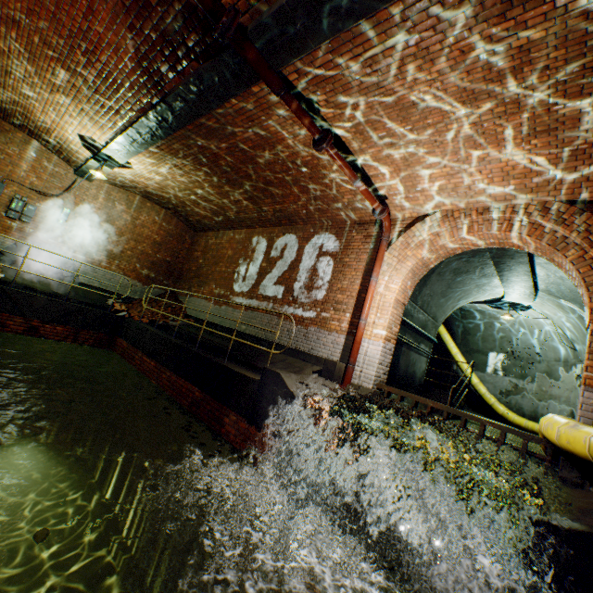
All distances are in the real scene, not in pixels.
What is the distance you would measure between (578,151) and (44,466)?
14166 millimetres

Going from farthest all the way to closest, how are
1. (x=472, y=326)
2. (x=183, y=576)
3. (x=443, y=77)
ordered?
(x=472, y=326)
(x=183, y=576)
(x=443, y=77)

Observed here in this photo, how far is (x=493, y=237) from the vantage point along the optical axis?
19.7 feet

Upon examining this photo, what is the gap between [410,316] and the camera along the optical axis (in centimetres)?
908

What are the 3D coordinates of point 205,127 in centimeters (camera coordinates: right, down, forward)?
(-189, -350, 614)

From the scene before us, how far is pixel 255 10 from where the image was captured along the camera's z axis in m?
3.56

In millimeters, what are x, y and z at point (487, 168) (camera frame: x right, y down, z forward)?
(3340, -2240, 5176)

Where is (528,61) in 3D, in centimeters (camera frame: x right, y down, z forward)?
(274, -277, 349)

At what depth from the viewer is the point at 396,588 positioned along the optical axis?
3332 mm

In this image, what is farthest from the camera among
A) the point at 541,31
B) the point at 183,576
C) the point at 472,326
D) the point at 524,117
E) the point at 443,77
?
the point at 472,326

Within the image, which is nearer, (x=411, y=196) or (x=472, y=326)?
(x=411, y=196)

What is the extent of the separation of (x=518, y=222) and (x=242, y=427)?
6347 mm

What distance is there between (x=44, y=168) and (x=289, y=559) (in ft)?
42.9

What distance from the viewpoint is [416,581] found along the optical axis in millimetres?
3238

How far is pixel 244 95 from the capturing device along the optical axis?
494 cm

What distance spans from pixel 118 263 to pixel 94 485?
7782mm

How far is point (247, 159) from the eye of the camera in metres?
7.28

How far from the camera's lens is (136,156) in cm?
820

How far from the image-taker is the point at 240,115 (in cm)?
552

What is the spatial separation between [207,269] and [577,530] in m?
12.0

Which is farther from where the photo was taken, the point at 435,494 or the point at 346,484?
the point at 346,484

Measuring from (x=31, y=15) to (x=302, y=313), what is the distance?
771 centimetres
